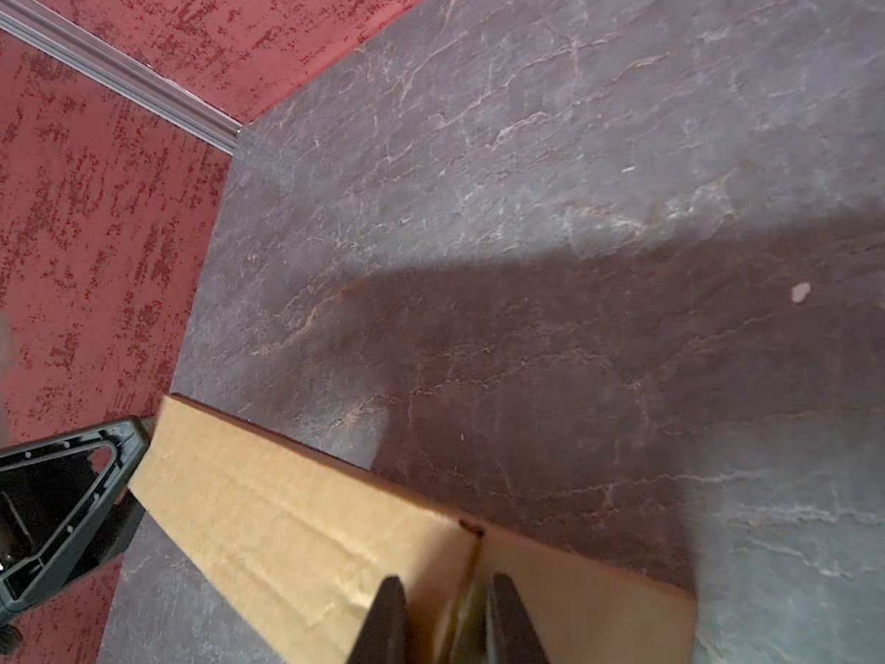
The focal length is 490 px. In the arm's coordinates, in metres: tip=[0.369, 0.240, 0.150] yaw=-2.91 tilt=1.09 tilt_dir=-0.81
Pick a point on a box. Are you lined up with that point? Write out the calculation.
Box: at (294, 529)
Spot straight below the gripper: (434, 605)
Error right in the picture ≈ -0.050 m
Error up in the picture ≈ 0.014 m
Picture right, in the arm's axes = (cos(yaw), sin(yaw)) = (cos(-2.91), sin(-2.91)) = (-0.973, -0.230)
Picture up, in the arm's axes = (-sin(yaw), cos(yaw)) = (0.230, -0.973)
Move = error right × picture right + error up × picture up = -0.050 × (-0.973, -0.230) + 0.014 × (0.230, -0.973) = (0.052, -0.002) m
New position = tip + move = (0.369, 0.240) + (0.052, -0.002) = (0.421, 0.238) m
Distance to move = √(0.052² + (-0.002)²) = 0.052 m
Lined up (within 0.02 m)? 0.052 ≥ 0.02, so no
